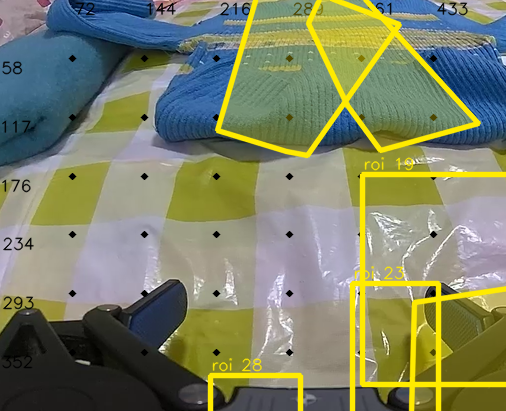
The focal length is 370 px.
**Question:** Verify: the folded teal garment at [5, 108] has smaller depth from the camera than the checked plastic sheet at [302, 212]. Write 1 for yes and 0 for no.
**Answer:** 0

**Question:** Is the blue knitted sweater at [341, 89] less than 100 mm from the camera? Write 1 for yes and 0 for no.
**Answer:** 0

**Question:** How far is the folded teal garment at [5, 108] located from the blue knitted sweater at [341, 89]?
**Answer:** 286 mm.

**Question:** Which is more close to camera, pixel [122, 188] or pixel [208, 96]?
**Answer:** Pixel [122, 188].

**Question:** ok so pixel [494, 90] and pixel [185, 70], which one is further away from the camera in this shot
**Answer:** Pixel [185, 70].

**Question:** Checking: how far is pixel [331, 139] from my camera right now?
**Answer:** 238 mm.

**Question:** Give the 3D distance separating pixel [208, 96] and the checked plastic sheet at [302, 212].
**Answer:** 141 mm.

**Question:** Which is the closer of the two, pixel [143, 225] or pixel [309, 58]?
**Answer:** Pixel [143, 225].

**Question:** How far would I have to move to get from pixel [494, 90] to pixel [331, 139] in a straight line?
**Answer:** 133 mm.

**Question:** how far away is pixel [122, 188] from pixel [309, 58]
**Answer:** 214 mm.

